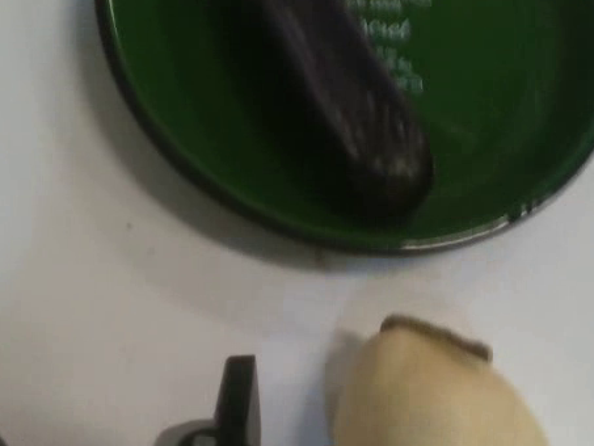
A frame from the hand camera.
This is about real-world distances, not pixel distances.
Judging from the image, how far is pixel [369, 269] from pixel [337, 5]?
10.8 centimetres
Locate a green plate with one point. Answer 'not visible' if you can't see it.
[519, 120]
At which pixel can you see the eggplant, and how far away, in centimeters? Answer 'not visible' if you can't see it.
[323, 68], 31.1 centimetres
